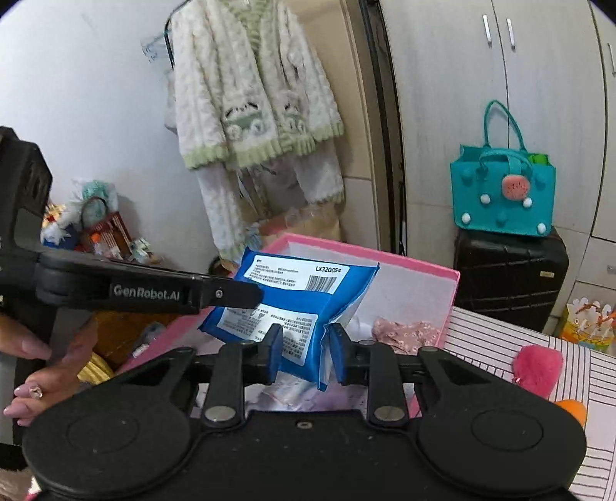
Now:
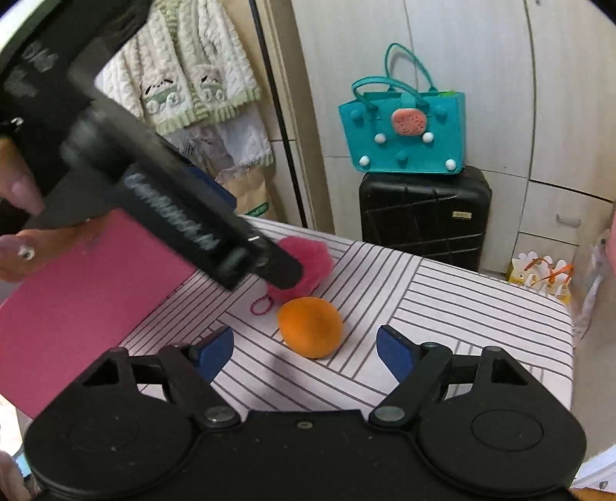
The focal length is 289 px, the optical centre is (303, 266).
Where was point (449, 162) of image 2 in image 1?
[540, 225]
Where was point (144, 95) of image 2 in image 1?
[225, 118]
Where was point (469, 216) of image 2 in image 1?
[552, 275]
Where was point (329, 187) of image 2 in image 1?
[410, 232]
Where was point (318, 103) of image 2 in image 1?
[410, 149]
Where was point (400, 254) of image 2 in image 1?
[579, 346]
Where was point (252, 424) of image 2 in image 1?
on the gripper
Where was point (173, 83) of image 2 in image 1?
[258, 108]
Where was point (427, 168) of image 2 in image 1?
[521, 230]
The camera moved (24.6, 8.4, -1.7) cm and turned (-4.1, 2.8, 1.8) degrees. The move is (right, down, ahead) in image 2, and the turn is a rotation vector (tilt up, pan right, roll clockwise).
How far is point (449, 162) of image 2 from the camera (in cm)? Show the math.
Same point in image 1: (540, 225)
Lens distortion: too large to triangulate
Depth ≈ 60.8 cm
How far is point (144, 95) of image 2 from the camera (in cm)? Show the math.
Same point in image 1: (225, 118)
Lens distortion: too large to triangulate
Depth ≈ 72.1 cm
